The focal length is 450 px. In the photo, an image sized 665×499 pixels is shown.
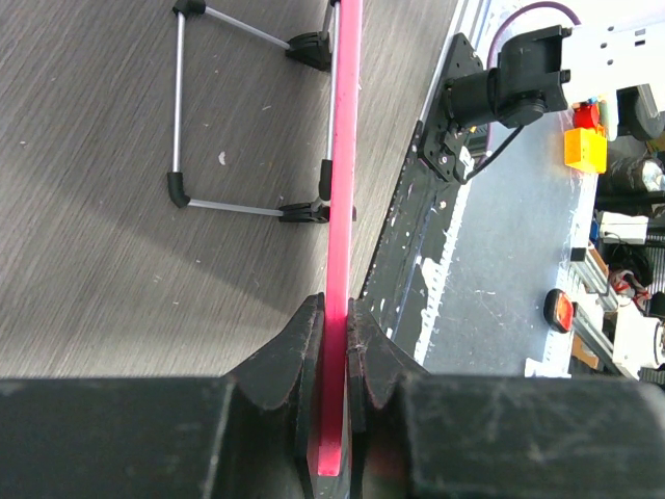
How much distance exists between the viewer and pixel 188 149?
334mm

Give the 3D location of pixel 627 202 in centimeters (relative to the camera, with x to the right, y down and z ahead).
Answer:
(180.8, -29.0, 270.5)

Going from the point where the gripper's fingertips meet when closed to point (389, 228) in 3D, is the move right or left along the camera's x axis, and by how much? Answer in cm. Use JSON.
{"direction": "right", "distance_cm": 6.2}

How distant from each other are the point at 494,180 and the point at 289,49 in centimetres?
38.4

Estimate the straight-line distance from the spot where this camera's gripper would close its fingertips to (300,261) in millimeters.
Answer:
258

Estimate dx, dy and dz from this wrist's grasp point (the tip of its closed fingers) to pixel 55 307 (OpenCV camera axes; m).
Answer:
(-0.168, 0.016, 0.124)

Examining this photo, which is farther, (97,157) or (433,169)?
(433,169)

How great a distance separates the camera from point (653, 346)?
973 mm

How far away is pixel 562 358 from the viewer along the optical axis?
82.5 cm

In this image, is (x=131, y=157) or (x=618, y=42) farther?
(x=618, y=42)

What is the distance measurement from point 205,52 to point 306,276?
20.0 centimetres

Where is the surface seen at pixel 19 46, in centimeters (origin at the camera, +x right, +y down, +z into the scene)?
(-18.3, -11.9, 26.3)

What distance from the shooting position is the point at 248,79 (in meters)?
0.37

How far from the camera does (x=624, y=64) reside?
1.355 ft

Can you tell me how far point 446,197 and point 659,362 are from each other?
0.76 metres

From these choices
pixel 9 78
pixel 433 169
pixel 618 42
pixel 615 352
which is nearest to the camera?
pixel 9 78

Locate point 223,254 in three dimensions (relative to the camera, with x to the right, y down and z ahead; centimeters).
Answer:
(-8.5, 0.4, 35.2)

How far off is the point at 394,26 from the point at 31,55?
369 mm

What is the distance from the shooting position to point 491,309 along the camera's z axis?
2.113 feet

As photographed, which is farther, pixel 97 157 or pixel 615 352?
pixel 615 352

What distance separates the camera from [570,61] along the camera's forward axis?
436mm

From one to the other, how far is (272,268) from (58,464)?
14.00 inches

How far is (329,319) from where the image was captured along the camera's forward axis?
0.395ft

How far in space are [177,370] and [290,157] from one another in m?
0.20

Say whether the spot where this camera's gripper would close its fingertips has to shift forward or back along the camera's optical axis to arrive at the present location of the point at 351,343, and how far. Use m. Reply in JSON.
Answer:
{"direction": "back", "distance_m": 0.046}

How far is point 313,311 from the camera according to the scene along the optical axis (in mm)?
127

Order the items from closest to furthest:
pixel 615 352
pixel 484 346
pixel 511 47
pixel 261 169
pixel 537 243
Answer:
1. pixel 261 169
2. pixel 511 47
3. pixel 484 346
4. pixel 537 243
5. pixel 615 352
